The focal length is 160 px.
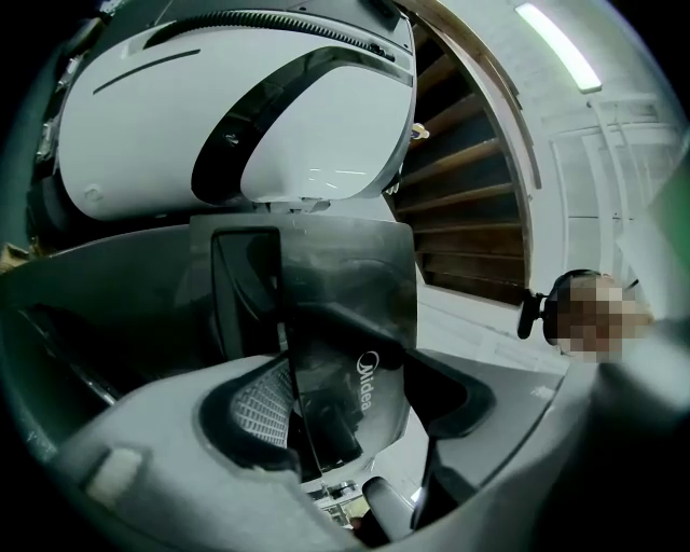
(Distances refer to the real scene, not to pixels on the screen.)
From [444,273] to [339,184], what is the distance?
1733mm

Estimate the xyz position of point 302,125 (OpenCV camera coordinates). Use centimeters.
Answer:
(-7.8, -25.4, 22.2)

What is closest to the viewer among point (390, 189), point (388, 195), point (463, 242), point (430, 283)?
point (390, 189)

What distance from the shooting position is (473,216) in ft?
3.445

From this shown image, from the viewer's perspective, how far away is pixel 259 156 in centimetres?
23.3

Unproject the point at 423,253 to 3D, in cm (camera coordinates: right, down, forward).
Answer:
(94.4, -22.3, 192.8)

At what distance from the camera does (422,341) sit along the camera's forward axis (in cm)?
229.7

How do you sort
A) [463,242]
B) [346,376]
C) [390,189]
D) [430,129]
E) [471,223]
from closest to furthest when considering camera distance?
[346,376] < [390,189] < [430,129] < [471,223] < [463,242]

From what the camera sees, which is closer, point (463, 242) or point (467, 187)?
point (467, 187)

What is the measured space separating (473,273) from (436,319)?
0.962 m

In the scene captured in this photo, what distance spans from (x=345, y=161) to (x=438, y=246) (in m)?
1.595

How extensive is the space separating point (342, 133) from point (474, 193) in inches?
45.67

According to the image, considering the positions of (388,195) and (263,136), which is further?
(388,195)

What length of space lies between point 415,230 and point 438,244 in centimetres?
28.3

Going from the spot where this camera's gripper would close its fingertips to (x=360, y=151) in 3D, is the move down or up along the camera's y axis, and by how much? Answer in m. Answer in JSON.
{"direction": "up", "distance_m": 0.304}

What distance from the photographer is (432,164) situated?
101.0cm

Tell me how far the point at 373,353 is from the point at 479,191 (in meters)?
1.312

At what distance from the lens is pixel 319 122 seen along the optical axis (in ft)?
0.748

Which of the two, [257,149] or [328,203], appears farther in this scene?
[328,203]

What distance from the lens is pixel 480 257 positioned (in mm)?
1281

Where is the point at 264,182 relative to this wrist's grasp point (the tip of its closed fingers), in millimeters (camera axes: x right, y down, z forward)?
(-179, -237, 182)

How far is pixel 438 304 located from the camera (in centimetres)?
175.7

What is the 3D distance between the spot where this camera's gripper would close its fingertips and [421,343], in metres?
2.714

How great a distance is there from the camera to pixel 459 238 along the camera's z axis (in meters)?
1.327

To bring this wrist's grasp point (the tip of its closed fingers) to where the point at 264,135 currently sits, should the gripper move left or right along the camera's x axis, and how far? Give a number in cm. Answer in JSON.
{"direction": "left", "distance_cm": 14.8}

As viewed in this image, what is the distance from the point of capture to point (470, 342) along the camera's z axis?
1.571 meters

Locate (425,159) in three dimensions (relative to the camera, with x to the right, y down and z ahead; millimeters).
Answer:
(609, -886, 1061)
